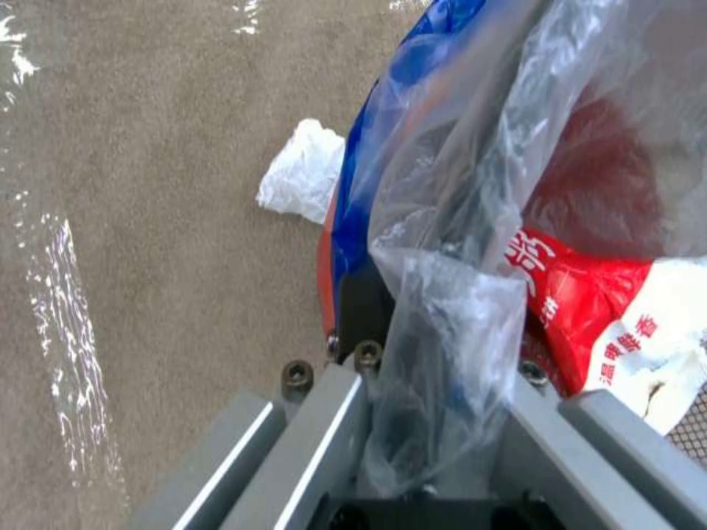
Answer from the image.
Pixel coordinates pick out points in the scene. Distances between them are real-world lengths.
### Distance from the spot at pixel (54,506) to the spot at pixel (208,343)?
173mm

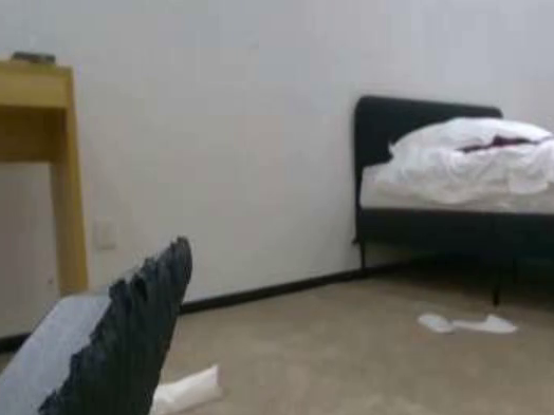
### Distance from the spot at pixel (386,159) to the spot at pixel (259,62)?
925mm

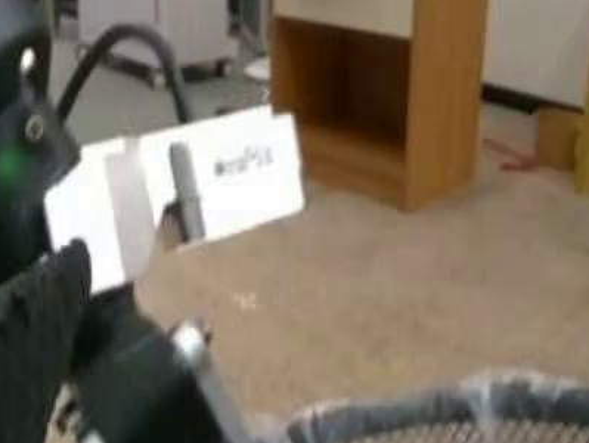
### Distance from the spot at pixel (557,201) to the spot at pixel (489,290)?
498mm

